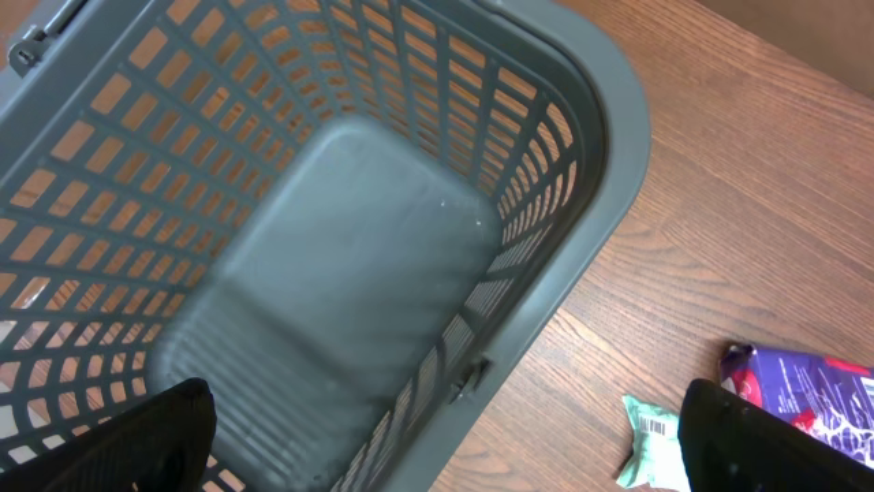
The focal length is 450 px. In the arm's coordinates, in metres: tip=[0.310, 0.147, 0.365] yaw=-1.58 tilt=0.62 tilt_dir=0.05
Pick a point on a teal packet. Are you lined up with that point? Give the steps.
Teal packet: pixel (653, 466)
Spot straight below the gripper: (451, 337)
Gap right in the picture ~ 0.196 m
Gap up in the picture ~ -0.120 m
Picture right, in the arm's axes = (cos(yaw), sin(yaw)) = (cos(-1.58), sin(-1.58)) = (-0.009, -1.000)
Picture up, in the arm's axes = (-sin(yaw), cos(yaw)) = (1.000, -0.009)
Move = gap right * picture right + gap up * picture up = 0.196 * (-0.009, -1.000) + (-0.120) * (1.000, -0.009) = (-0.122, -0.195) m
Target = tip + move = (0.310, 0.147) + (-0.122, -0.195) = (0.188, -0.048) m
Length of the move = sqrt((-0.122)**2 + (-0.195)**2) = 0.230 m
Lined up (within 0.02 m)? 0.230 >= 0.02, so no
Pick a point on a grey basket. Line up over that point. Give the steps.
Grey basket: pixel (417, 131)
Spot straight below the gripper: (451, 337)
Gap right in the picture ~ -0.033 m
Gap up in the picture ~ 0.197 m
Picture right, in the arm's axes = (cos(yaw), sin(yaw)) = (cos(-1.58), sin(-1.58)) = (-0.009, -1.000)
Picture up, in the arm's axes = (-sin(yaw), cos(yaw)) = (1.000, -0.009)
Move = gap right * picture right + gap up * picture up = -0.033 * (-0.009, -1.000) + 0.197 * (1.000, -0.009) = (0.197, 0.031) m
Target = tip + move = (0.310, 0.147) + (0.197, 0.031) = (0.507, 0.178) m
Length of the move = sqrt(0.197**2 + 0.031**2) = 0.199 m
Lined up before the move (within 0.02 m)? 0.199 >= 0.02, so no
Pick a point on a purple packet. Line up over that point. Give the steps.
Purple packet: pixel (811, 388)
Spot straight below the gripper: (451, 337)
Gap right in the picture ~ 0.313 m
Gap up in the picture ~ -0.038 m
Picture right, in the arm's axes = (cos(yaw), sin(yaw)) = (cos(-1.58), sin(-1.58)) = (-0.009, -1.000)
Picture up, in the arm's axes = (-sin(yaw), cos(yaw)) = (1.000, -0.009)
Move = gap right * picture right + gap up * picture up = 0.313 * (-0.009, -1.000) + (-0.038) * (1.000, -0.009) = (-0.041, -0.313) m
Target = tip + move = (0.310, 0.147) + (-0.041, -0.313) = (0.269, -0.166) m
Length of the move = sqrt((-0.041)**2 + (-0.313)**2) = 0.316 m
Lined up before the move (within 0.02 m)? 0.316 >= 0.02, so no
